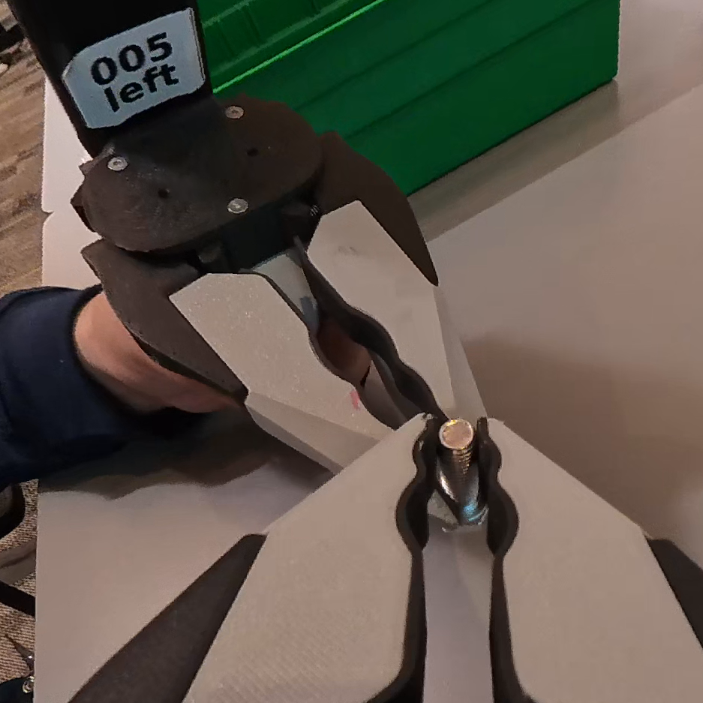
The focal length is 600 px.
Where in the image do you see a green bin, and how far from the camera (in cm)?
[440, 18], 35.3 cm

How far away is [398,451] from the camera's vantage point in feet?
0.382

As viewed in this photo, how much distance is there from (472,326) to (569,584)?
23.8 cm

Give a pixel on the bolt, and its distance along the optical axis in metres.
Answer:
(458, 477), 0.140 metres

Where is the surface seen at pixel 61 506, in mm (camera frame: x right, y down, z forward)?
(-151, 87, 341)

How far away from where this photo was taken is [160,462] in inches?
13.19

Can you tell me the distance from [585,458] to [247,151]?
16.1cm

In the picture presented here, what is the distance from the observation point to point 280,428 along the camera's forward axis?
16.7cm

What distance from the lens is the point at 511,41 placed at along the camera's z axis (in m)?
0.374

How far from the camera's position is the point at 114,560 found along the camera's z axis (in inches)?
11.68

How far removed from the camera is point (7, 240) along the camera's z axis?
285.6 cm

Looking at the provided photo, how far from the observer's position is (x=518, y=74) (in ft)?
1.272

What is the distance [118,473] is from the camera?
1.126ft

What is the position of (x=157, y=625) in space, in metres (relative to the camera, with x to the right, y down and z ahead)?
(-0.025, 0.037, 0.079)

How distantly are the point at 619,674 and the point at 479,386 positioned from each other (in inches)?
8.68
